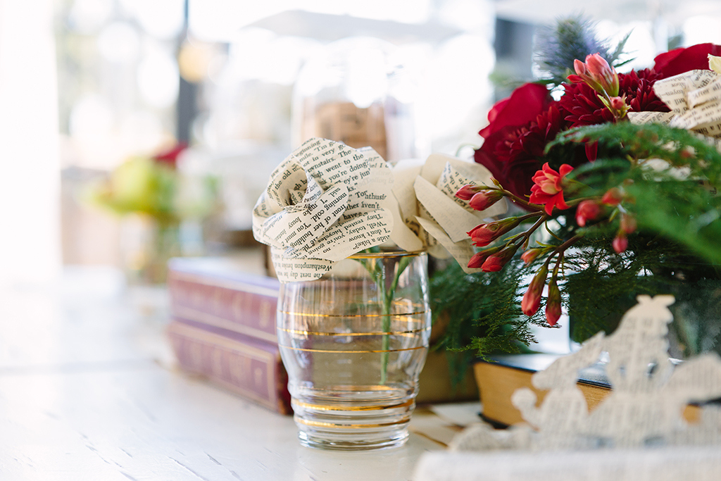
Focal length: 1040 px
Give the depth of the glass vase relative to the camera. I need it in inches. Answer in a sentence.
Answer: The camera is 20.8 in from the glass vase.
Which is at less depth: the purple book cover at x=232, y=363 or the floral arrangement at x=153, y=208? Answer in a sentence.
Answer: It's the purple book cover.
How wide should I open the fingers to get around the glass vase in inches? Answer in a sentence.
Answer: That'd be about 3.0 in.
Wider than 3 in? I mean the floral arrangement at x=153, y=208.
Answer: Yes.
